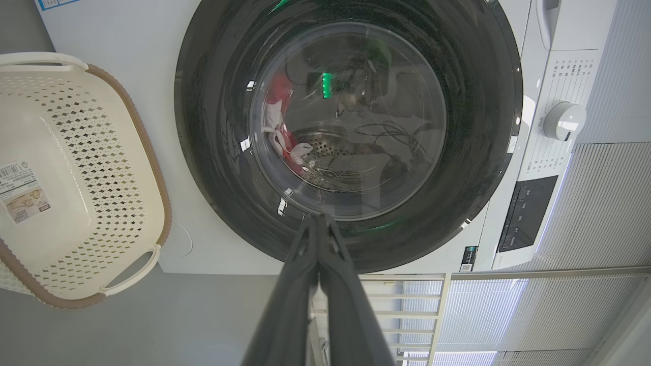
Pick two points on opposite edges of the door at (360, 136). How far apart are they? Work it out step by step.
Actual size ≈ 42.9 cm
Edges: (179, 136), (512, 136)
Apparent size = 512 - 179 = 333 px
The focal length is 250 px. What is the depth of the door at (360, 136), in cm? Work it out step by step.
Depth = focal length * actual size / apparent size = 250 * 42.9 / 333 = 32.2 cm
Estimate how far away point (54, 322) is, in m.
0.330
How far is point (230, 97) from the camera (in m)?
0.319
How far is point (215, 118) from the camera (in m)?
0.325
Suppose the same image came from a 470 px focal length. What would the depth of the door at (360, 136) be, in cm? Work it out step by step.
Depth = focal length * actual size / apparent size = 470 * 42.9 / 333 = 60.5 cm
